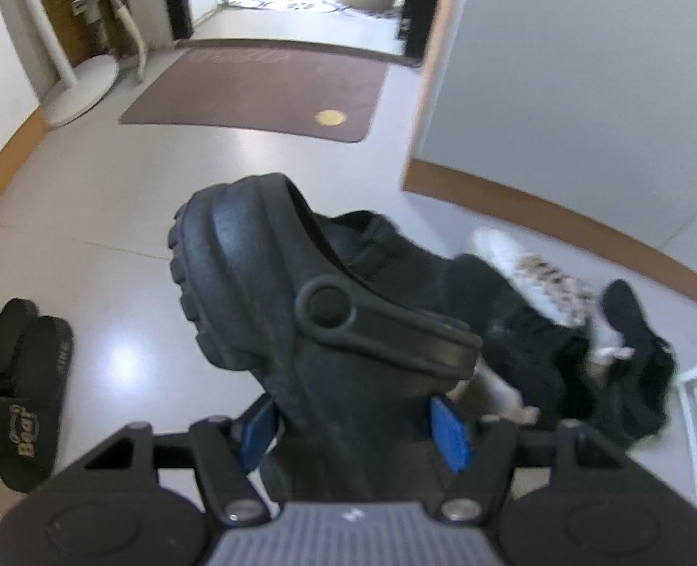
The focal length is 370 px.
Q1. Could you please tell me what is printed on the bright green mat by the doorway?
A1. The mat is brown, not green; it has a pale yellow round mark.

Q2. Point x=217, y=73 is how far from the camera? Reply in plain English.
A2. 766 mm or so.

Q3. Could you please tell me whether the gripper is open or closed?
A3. The gripper is open, with its jaws apart around a shoe.

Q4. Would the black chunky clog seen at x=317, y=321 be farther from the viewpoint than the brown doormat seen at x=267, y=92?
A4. No.

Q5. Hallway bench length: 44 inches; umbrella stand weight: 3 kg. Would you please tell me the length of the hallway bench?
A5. 44 inches

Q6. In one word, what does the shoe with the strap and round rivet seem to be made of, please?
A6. Rubber

